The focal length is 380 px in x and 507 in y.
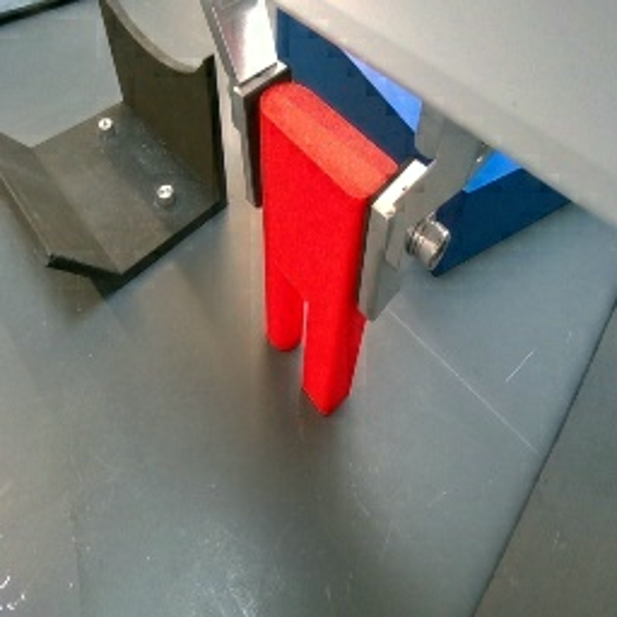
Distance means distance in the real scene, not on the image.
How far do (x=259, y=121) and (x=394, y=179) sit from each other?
5.3 centimetres

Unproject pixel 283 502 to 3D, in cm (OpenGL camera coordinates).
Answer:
(-0.8, -6.4, -16.4)

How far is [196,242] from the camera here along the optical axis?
23.3cm

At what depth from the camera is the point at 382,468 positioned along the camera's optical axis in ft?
0.569

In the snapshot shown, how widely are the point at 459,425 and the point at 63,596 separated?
179mm

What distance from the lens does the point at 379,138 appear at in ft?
0.801

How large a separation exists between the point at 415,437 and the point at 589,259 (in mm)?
166

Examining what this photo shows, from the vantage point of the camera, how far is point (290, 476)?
0.170 m

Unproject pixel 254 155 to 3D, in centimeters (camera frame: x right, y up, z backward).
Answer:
(-1.8, 4.3, -14.1)

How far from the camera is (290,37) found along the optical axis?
0.316 m

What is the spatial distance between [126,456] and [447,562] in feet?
0.473

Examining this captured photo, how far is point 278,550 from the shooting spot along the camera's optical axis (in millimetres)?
155

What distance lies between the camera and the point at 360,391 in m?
0.192

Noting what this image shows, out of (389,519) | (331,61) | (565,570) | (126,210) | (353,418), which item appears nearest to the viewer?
(565,570)

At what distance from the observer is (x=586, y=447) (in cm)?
16.4

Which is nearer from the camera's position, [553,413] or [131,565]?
[131,565]

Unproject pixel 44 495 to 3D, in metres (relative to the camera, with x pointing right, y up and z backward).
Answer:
(-0.110, -0.060, -0.160)

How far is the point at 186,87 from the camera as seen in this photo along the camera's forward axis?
8.29 inches

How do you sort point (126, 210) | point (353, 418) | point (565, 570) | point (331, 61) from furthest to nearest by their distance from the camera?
point (331, 61) > point (126, 210) > point (353, 418) > point (565, 570)

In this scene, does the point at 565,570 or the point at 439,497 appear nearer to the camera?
the point at 565,570

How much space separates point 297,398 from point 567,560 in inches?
4.61

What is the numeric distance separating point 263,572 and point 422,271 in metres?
0.156

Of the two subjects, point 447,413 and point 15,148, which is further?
point 15,148
